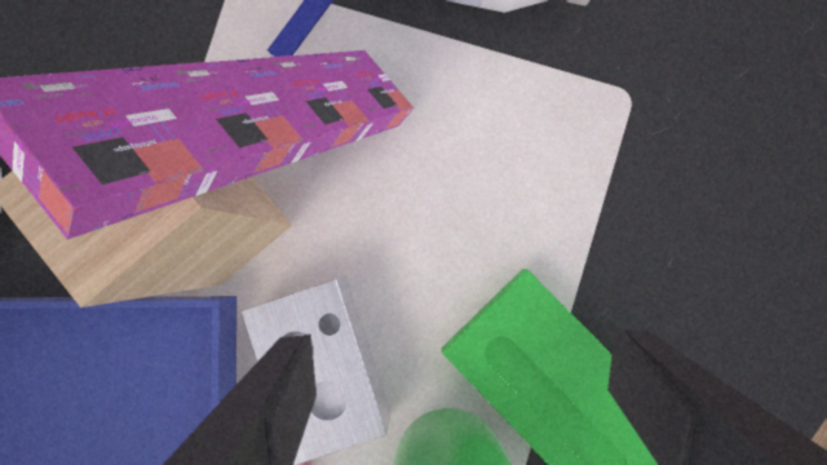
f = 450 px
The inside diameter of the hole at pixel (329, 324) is 1.4 cm.
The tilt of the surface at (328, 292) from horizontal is 0 degrees.
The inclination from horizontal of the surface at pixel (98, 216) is 90 degrees.
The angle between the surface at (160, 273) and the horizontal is 90 degrees.
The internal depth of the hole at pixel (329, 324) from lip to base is 2.0 cm.
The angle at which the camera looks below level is 87 degrees.
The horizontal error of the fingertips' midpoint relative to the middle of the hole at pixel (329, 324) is 7.4 cm.
